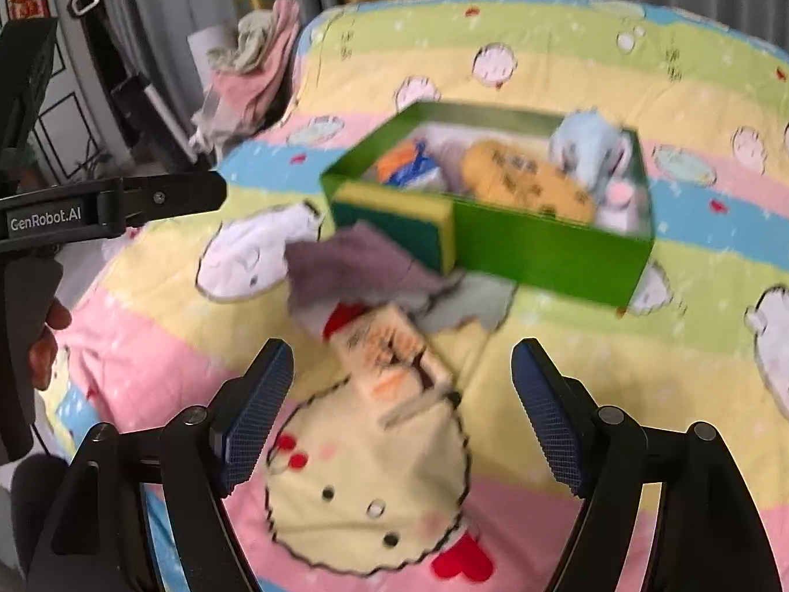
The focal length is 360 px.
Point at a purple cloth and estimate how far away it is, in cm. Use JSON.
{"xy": [356, 260], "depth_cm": 25.6}
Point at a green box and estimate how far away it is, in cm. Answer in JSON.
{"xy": [579, 260], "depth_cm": 22.8}
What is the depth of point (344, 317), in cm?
25.6
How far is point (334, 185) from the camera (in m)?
0.299
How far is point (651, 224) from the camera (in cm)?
20.0
